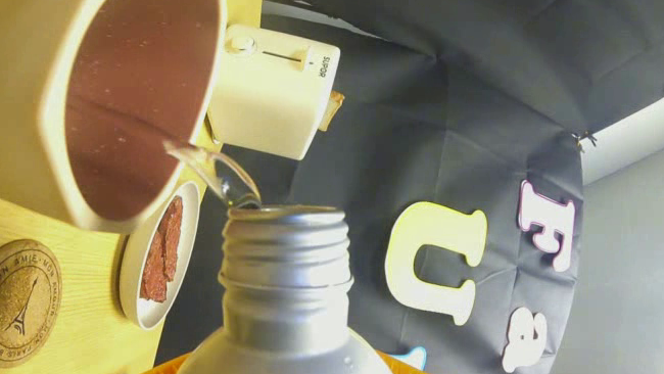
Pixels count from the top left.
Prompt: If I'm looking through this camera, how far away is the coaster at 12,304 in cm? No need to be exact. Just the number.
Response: 9

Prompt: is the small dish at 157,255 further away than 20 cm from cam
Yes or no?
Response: Yes

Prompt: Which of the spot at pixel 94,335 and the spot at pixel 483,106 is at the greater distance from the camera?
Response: spot at pixel 483,106

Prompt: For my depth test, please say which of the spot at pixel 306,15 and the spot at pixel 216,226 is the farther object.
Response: spot at pixel 306,15

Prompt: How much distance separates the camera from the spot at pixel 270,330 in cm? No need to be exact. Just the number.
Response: 7

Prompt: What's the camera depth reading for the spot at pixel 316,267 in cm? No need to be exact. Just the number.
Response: 7

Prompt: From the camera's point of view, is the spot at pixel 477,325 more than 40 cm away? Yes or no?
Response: Yes

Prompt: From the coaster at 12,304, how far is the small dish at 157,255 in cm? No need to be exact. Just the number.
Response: 20

